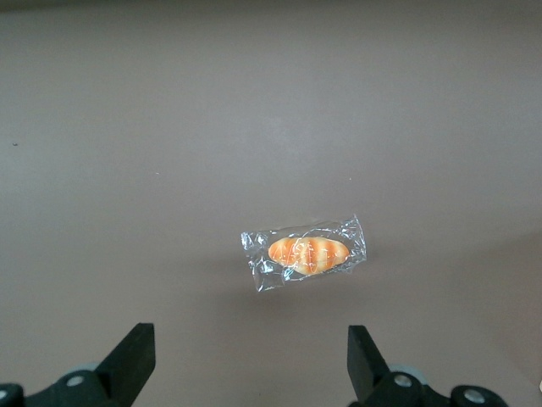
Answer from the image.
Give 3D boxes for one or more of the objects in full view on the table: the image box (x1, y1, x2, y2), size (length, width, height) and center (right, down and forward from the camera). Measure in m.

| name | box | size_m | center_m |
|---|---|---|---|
| plastic wrapped bread | [241, 215, 366, 291] | [0.201, 0.099, 0.038] | [0.057, 0.086, 0.543] |

